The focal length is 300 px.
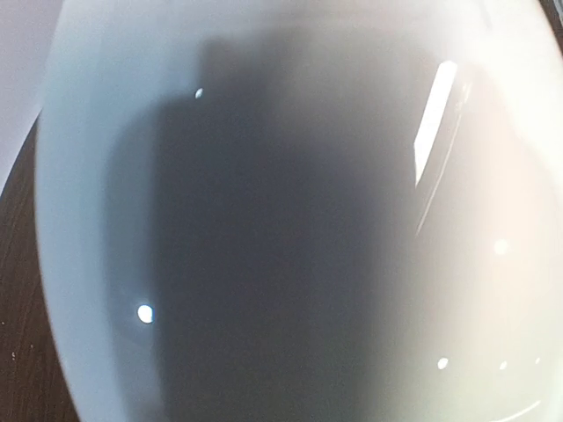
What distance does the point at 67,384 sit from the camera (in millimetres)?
211

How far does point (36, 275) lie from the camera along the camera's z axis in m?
0.251
